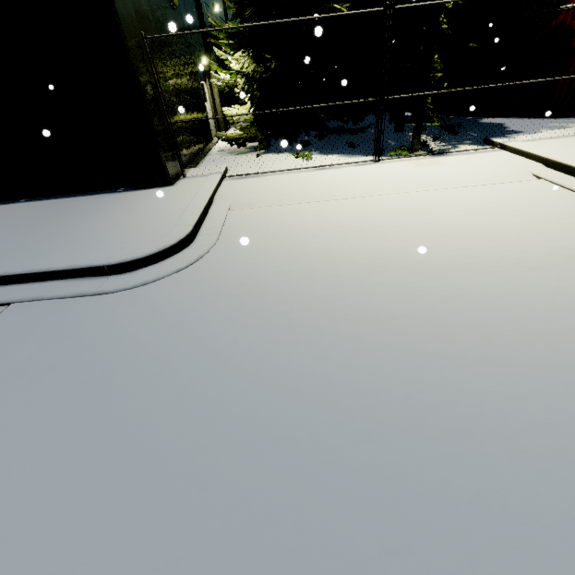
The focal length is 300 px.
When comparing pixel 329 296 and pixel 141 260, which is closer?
pixel 329 296

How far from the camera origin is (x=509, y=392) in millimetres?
2416

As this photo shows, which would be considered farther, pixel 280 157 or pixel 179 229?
pixel 280 157

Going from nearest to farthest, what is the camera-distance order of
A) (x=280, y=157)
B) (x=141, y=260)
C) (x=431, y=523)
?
(x=431, y=523)
(x=141, y=260)
(x=280, y=157)

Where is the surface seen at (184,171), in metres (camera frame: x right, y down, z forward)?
(-2.73, -3.07, 7.76)

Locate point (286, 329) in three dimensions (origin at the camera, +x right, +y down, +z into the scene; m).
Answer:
(-0.01, 0.46, 3.24)

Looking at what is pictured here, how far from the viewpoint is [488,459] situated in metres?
2.05

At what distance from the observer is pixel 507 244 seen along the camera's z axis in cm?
421

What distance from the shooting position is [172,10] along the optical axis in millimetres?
9046

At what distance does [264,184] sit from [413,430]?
6.30 meters

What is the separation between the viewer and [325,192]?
21.4 ft

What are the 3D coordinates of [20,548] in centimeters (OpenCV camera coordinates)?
(-170, 166, 188)

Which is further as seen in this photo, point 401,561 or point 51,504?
point 51,504

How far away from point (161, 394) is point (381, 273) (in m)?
2.93

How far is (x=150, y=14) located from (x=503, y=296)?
10063 mm

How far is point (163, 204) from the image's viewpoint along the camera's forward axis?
20.4 ft

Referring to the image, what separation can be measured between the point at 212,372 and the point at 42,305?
296 cm

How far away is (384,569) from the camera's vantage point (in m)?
1.65

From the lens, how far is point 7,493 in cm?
216

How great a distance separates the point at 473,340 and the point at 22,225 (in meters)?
8.05

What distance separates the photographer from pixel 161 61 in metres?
7.89

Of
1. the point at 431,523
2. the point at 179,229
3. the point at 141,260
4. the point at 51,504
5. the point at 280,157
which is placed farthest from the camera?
the point at 280,157

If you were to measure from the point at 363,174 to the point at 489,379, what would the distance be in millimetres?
5723
